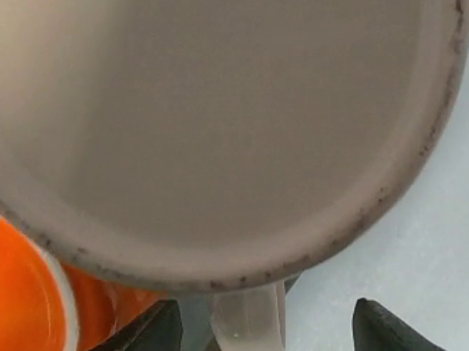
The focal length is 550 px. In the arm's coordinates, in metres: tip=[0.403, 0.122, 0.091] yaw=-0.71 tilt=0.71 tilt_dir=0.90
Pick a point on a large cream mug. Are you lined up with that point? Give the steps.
Large cream mug: at (193, 98)
Going straight down, the gripper lands at: (274, 258)
Gap right in the picture ≈ -0.007 m
Gap up in the picture ≈ 0.051 m
Picture right, in the arm's axes = (cos(yaw), sin(yaw)) = (cos(-0.71), sin(-0.71)) = (0.758, -0.652)
Picture up, in the arm's axes = (-sin(yaw), cos(yaw)) = (0.652, 0.758)
Move = gap right × picture right + gap up × picture up = -0.007 × (0.758, -0.652) + 0.051 × (0.652, 0.758) = (0.028, 0.043) m
Goal = tip + move = (0.403, 0.122) + (0.028, 0.043) = (0.431, 0.165) m
Distance to move = √(0.028² + 0.043²) = 0.051 m
Lined up (within 0.02 m)? 0.051 ≥ 0.02, so no
